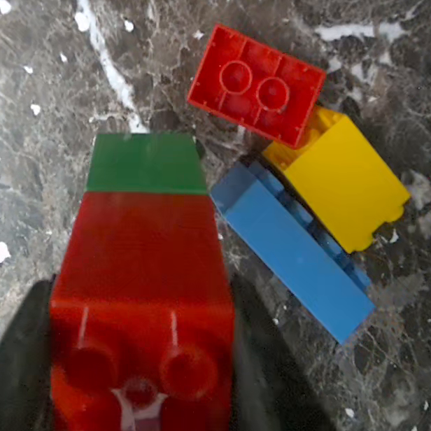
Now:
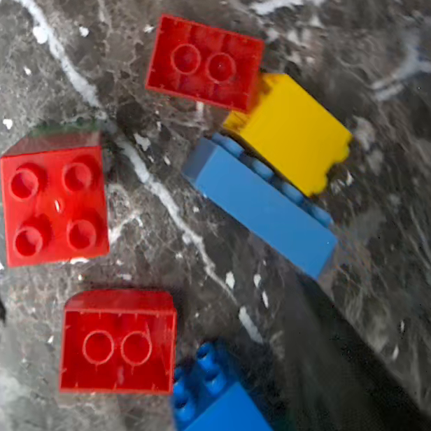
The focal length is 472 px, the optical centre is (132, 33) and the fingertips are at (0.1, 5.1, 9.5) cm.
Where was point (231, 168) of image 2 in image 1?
[268, 206]
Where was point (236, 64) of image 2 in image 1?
[291, 92]
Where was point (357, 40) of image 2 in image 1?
[430, 88]
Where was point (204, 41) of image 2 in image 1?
[258, 61]
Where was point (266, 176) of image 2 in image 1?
[305, 222]
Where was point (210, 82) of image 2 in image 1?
[258, 107]
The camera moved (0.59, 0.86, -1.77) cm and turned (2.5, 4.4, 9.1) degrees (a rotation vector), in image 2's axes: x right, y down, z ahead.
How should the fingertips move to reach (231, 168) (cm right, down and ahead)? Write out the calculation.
Same point in image 1: (268, 206)
Lens distortion: small
Without the rotation = (268, 206) rotated by (-2.5, -4.4, -9.1) degrees = (258, 205)
Shift in y = 205 - 168 = 37 px
Pixels from centre = 205 - 33 = 172 px
Depth = (focal length * move down - pixels from centre * move ahead) / shift = (472 * 0.86 - 172 * (-1.77)) / 37 = (405.92 - (-304.44)) / 37 = 710.36 / 37 = 19.2 cm
Right of the camera ~ 4.1 cm
Down from the camera ~ 5.1 cm
From the fingertips = (right, down, depth) - fingertips = (4.1, 5.1, 19.2) - (0.1, 5.1, 9.5) = (4.0, 0.0, 9.7) cm
Would the fingertips close on that exact spot? no
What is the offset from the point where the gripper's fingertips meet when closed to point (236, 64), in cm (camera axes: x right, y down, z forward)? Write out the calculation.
Same point in image 1: (291, 92)
Lens distortion: small
Without the rotation = (291, 92) rotated by (-2.5, -4.4, -9.1) degrees = (261, 89)
Shift in x = 261 - 236 = 25 px
Pixels from centre = 261 - 132 = 129 px
Depth = (focal length * move right - pixels from centre * move ahead) / shift = (472 * 0.59 - 129 * (-1.77)) / 25 = (278.48 - (-228.33)) / 25 = 506.81 / 25 = 20.3 cm
Right of the camera = (x - centre x) * depth / focal length = (236 - 132) * 20.3 / 472 = 4.5 cm
Down from the camera = (y - centre y) * depth / focal length = (64 - 33) * 20.3 / 472 = 1.3 cm
From the fingertips = (right, down, depth) - fingertips = (4.5, 1.3, 20.3) - (0.1, 5.1, 9.5) = (4.4, -3.8, 10.8) cm
Would the fingertips close on that exact spot? no
